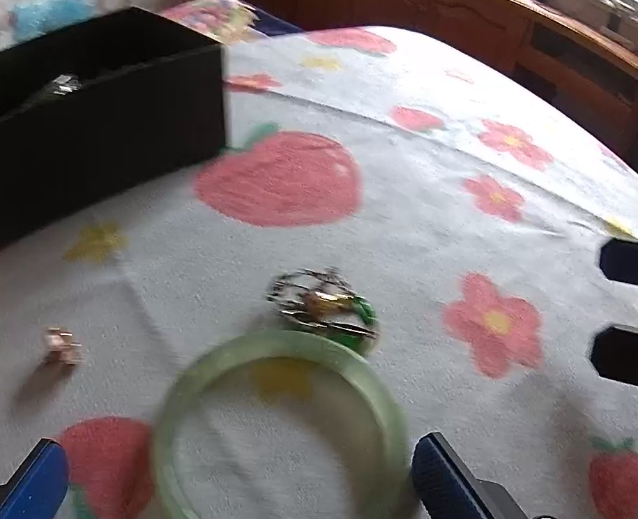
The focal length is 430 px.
Relative to the camera, is the small pinkish stud @ (61, 344) nearer than the black box @ (86, 125)? Answer yes or no.
=> yes
Which of these two is further from the camera: the bedspread @ (417, 208), point (206, 15)?
=> point (206, 15)
Judge whether the green-stone brooch @ (326, 306) lies more than 310 mm away from the camera. Answer yes or no.
=> no
What's the camera depth reading for point (137, 413), in millimetres?
=> about 111 mm
is point (314, 19) closer than 1100 mm to the camera
Answer yes or no.
=> no
Camera-wise, point (222, 93) or point (57, 492), which is closer?
=> point (57, 492)
the depth at point (49, 91), in millimetres?
=> about 180 mm
How distant is the bedspread @ (417, 208) from point (314, 19), in millimetres?
=> about 1802 mm
